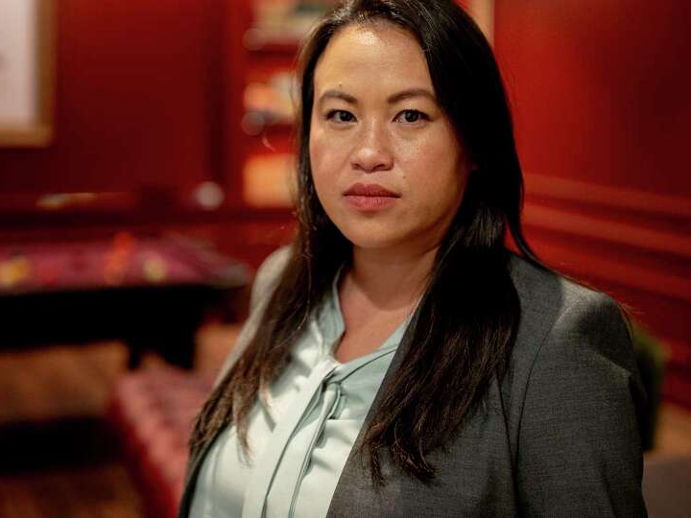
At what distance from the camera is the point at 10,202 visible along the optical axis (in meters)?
5.78

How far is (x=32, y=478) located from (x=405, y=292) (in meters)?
2.78

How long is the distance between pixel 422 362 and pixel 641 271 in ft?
13.0

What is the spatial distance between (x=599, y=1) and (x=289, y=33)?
4.12 metres

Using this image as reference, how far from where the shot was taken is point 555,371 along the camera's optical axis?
1.16 meters

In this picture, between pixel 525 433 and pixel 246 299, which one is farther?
pixel 246 299

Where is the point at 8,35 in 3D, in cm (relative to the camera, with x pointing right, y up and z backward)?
(-190, 126, -571)

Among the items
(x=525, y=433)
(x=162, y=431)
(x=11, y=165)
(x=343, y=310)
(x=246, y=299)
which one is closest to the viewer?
(x=525, y=433)

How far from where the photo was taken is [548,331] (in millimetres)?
1187

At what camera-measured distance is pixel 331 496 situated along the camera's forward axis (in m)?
1.27

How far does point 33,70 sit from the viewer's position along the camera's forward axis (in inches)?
227

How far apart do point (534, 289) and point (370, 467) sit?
30 centimetres

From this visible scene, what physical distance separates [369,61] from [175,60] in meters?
5.10

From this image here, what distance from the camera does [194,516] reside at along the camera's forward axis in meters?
1.51

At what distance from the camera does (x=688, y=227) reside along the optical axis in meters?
4.69

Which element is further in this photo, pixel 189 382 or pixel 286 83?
pixel 286 83

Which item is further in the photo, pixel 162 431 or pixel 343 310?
pixel 162 431

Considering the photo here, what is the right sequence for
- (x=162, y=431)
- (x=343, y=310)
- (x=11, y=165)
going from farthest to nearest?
1. (x=11, y=165)
2. (x=162, y=431)
3. (x=343, y=310)

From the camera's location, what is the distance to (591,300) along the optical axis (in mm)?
1198

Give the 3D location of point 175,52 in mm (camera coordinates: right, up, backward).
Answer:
(-1038, 1261, -6157)

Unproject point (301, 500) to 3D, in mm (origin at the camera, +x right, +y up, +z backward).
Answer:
(-56, -312, -1298)

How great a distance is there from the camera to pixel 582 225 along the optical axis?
17.1 ft

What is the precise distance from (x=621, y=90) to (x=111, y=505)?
240 cm
